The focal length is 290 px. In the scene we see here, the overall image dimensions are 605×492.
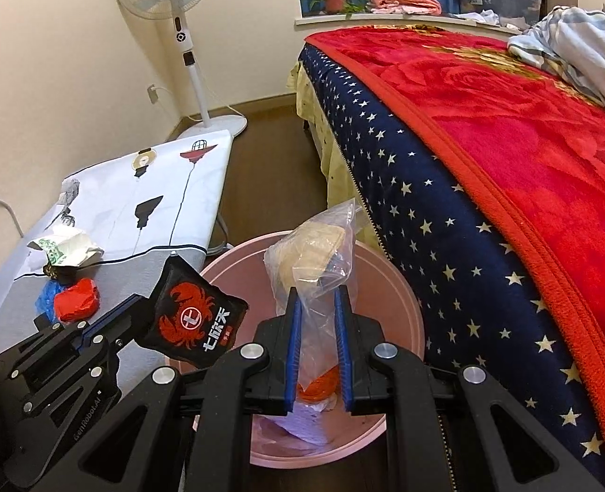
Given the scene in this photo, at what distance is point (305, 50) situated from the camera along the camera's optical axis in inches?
31.97

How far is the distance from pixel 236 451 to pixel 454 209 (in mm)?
180

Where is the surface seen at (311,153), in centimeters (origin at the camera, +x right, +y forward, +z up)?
(3.5, 116.9, 38.6)

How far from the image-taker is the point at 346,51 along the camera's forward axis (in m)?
0.48

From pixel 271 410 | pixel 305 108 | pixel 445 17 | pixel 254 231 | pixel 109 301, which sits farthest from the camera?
pixel 445 17

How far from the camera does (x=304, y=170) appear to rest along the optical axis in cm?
109.3

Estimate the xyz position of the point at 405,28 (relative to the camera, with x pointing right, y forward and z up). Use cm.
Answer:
(37.3, 79.4, 80.2)

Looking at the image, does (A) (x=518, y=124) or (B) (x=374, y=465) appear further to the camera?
(B) (x=374, y=465)

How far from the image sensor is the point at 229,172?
1136 millimetres

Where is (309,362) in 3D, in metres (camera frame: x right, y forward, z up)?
(0.003, 0.138, -0.059)

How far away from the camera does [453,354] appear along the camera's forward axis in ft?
0.55

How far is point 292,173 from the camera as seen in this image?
1091 mm

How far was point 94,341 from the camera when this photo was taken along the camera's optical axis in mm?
124

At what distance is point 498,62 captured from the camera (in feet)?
1.31

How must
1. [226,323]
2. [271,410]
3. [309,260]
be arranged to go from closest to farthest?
[271,410]
[309,260]
[226,323]

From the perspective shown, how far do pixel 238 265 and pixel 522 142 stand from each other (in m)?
0.32

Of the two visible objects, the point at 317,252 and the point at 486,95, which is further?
the point at 486,95

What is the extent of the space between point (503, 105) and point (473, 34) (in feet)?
5.58

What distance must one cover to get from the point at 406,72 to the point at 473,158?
0.22 meters

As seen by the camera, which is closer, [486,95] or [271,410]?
[271,410]

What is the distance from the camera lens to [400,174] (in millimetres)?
225

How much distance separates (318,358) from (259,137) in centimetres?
133.8

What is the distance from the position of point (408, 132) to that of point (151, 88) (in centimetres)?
137.0
